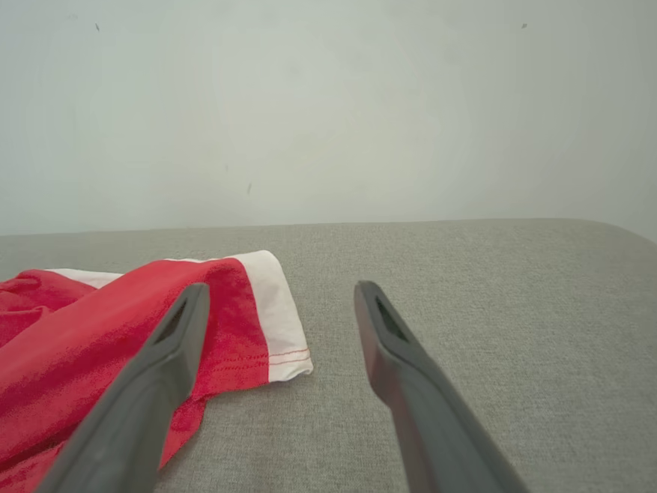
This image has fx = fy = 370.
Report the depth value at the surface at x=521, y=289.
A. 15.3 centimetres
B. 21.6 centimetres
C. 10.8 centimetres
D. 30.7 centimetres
D
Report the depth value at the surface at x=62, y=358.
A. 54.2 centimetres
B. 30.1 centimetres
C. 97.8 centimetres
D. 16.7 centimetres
D
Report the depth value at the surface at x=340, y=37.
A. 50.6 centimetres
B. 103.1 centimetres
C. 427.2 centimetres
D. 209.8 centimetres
A
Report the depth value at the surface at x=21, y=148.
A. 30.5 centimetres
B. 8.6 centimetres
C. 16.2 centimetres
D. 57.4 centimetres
D
